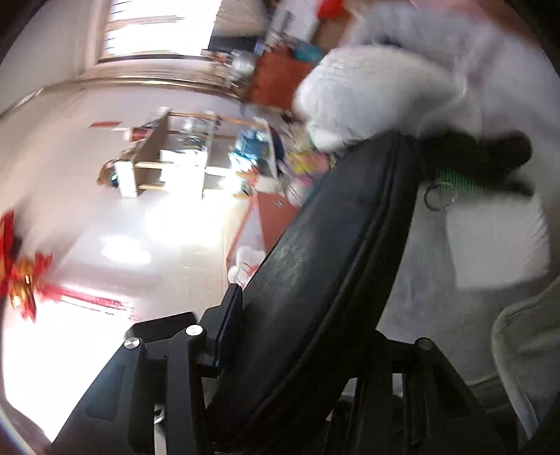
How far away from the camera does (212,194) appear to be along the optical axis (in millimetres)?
927

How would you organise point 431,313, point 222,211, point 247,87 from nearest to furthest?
point 431,313
point 222,211
point 247,87

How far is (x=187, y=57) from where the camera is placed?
1.647m

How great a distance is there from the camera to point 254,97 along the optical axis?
1290mm

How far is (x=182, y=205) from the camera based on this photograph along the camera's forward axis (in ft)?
2.919

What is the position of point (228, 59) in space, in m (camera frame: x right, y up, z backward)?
(-0.319, 1.192, -1.114)

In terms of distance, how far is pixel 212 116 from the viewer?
1.071 metres

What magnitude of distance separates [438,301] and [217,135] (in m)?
1.336

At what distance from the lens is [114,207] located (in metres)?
0.754

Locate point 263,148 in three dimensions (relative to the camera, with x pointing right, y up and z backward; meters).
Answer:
(-0.056, 0.418, -1.038)

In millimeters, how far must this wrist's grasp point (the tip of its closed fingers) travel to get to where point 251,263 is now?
409

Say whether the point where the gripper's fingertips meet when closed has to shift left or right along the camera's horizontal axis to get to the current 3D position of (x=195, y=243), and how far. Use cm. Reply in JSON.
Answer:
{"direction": "left", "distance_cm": 31.1}

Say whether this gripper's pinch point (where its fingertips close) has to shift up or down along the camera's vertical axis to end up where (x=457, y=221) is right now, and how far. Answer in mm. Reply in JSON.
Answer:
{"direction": "up", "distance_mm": 47}

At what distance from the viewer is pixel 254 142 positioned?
1.060 meters

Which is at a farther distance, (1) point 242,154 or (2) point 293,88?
(2) point 293,88

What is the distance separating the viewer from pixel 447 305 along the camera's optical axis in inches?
6.24

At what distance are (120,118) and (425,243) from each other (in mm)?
1899

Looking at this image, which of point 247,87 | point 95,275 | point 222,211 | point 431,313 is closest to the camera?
point 431,313

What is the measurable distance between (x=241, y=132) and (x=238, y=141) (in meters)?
0.073

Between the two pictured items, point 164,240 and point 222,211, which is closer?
point 164,240

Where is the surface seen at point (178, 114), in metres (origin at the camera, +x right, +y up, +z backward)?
(-0.570, 0.690, -1.045)

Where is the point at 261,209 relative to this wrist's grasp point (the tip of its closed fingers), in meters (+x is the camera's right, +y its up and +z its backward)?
(-0.032, 0.088, -0.386)

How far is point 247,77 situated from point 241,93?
14.1 cm

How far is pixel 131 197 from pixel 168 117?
0.571m

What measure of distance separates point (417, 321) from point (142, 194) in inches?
41.48

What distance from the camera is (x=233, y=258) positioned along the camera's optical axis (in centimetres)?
73.5

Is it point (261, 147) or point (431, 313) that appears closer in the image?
point (431, 313)
